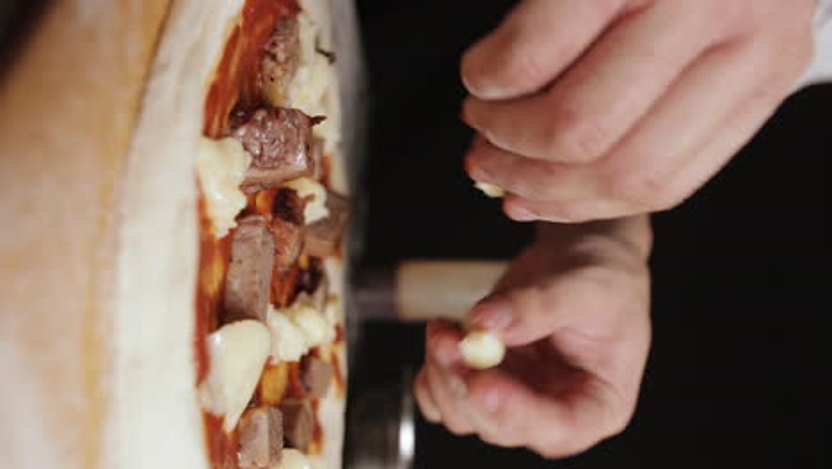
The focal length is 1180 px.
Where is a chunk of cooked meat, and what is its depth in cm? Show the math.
Pixel: (249, 270)
Opposite edges: (244, 318), (256, 215)
Size in the image = √((256 - 244)² + (318 - 215)²) = 104 px
Real size ≈ 3.5 cm
Depth = focal length · real size / size in the image = 1180 · 3.5 / 104 = 39.7 cm
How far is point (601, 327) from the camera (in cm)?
52.0
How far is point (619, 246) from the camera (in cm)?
54.7
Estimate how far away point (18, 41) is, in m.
0.35
